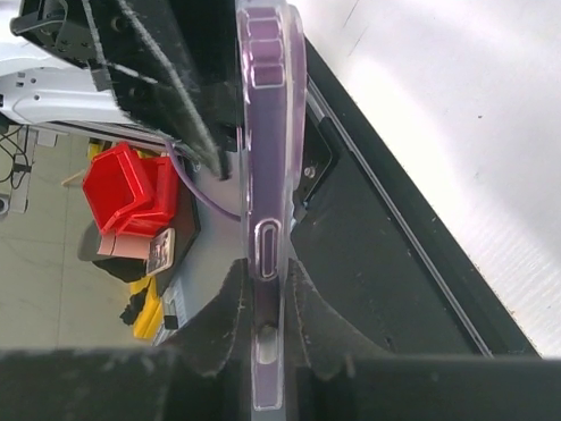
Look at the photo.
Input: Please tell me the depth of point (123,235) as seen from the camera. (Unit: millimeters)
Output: 926 mm
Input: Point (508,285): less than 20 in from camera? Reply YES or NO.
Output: YES
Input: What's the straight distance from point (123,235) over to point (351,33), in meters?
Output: 0.650 m
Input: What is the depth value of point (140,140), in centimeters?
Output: 80.6 cm
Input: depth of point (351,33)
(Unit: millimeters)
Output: 485 mm
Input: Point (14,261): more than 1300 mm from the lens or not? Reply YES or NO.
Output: YES
